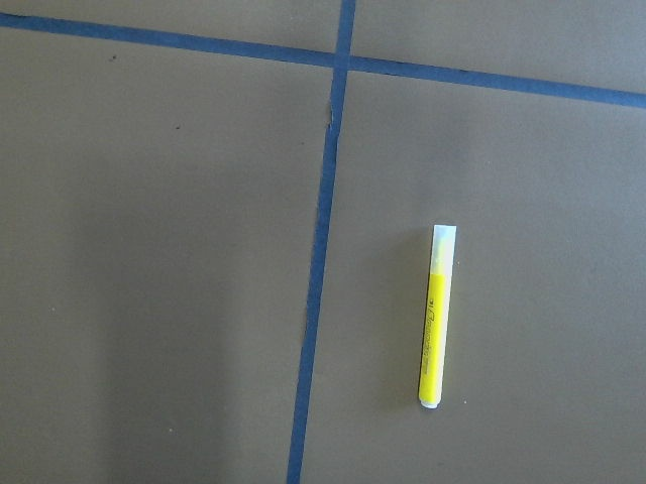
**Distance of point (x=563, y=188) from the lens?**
Point (x=563, y=188) has a depth from the camera of 0.346 m.

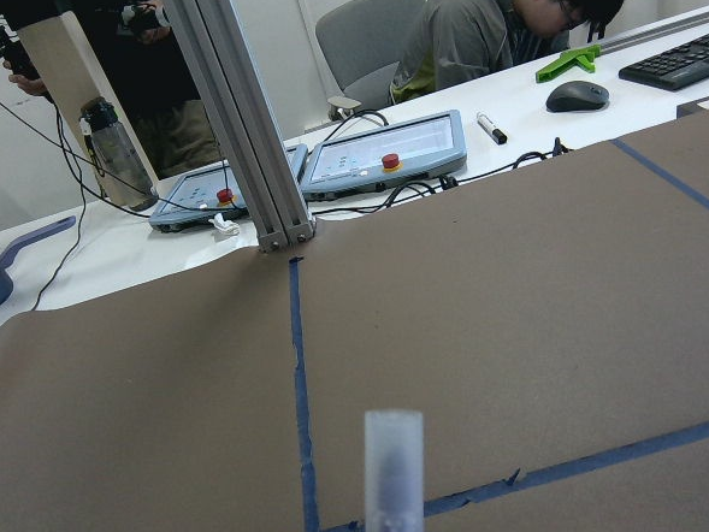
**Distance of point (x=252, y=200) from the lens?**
Point (x=252, y=200) has a depth from the camera of 0.621 m.

